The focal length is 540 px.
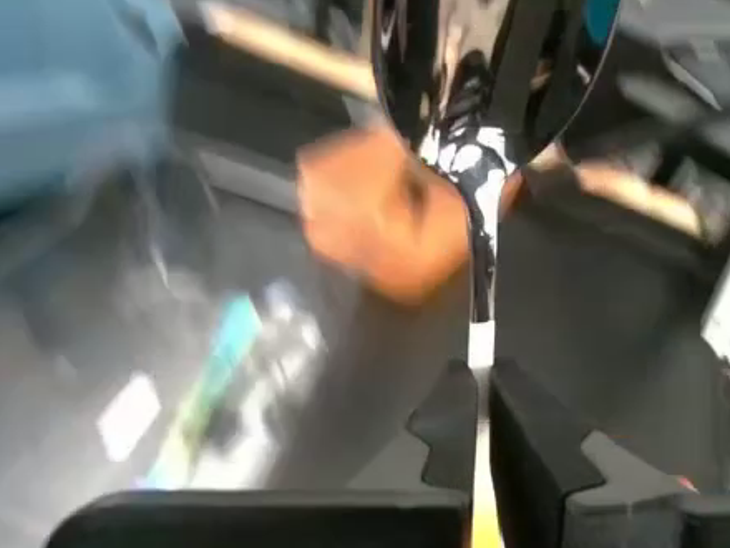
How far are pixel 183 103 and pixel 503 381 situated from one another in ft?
2.051

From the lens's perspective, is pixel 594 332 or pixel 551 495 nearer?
pixel 551 495

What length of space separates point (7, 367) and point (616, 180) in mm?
613

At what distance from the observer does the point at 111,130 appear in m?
0.457

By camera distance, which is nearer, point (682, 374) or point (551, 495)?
point (551, 495)

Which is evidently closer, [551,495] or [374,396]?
[551,495]

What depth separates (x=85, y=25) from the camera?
1.778 ft

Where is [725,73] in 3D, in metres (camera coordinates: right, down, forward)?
(0.613, -0.342, 0.852)

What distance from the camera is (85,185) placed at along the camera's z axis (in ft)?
1.565

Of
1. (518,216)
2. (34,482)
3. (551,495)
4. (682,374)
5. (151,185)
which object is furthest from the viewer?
(518,216)

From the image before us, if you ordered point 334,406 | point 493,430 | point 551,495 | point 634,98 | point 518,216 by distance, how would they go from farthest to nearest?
point 634,98
point 518,216
point 334,406
point 493,430
point 551,495

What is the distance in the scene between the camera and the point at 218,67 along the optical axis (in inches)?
27.39

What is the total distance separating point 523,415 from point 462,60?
0.224 feet

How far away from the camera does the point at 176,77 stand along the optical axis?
67.9 cm

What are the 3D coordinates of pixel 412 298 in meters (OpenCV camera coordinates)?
(0.040, 0.020, 0.439)

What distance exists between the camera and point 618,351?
1.449ft

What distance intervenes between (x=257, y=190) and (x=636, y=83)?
2.241 feet

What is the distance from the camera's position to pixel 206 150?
1.877 feet

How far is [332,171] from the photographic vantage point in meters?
0.465

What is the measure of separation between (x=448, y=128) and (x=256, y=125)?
0.555 meters

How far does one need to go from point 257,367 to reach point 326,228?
0.126m

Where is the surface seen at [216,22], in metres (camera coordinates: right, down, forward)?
(-0.207, -0.355, 0.792)

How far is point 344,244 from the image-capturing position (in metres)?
0.435
